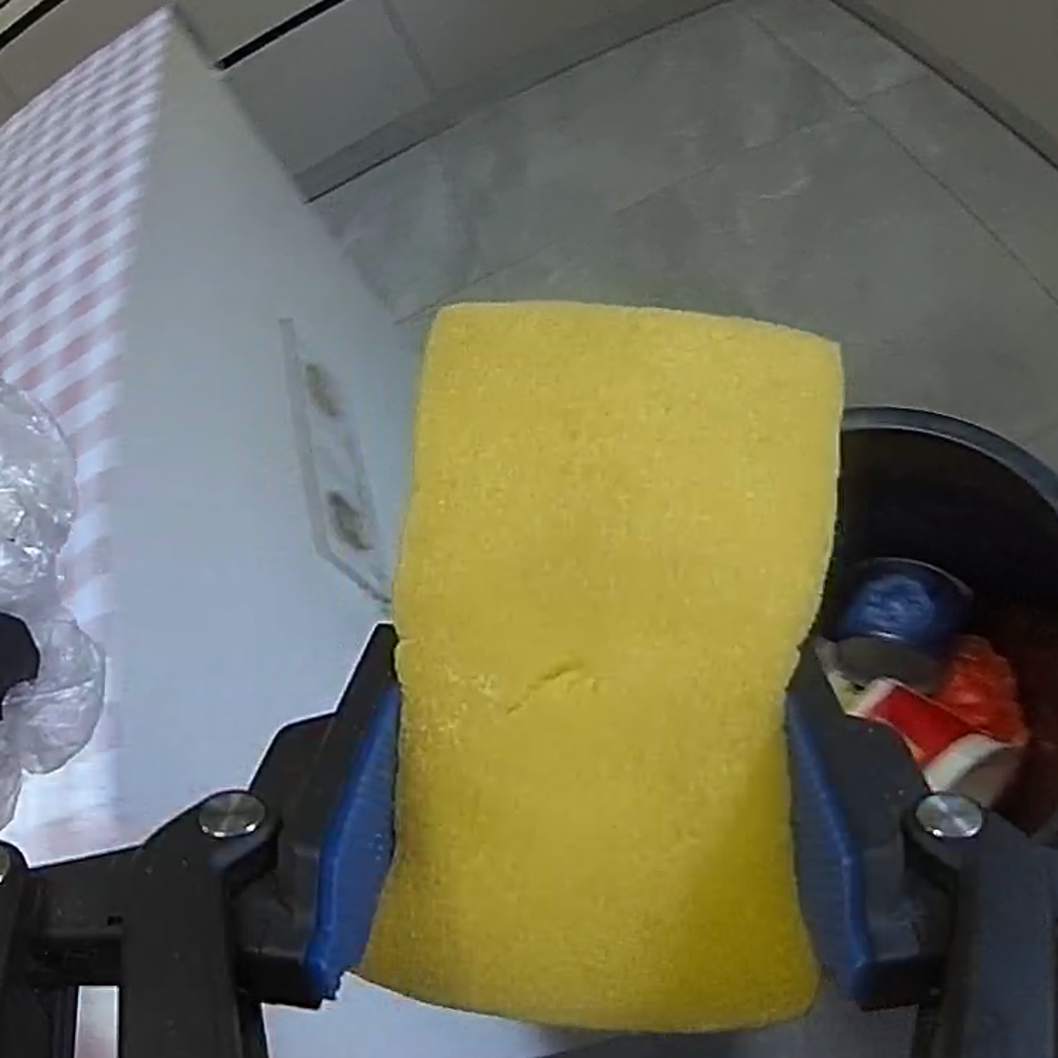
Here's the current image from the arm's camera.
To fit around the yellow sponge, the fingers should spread 5 cm.
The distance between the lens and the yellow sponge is 10 cm.
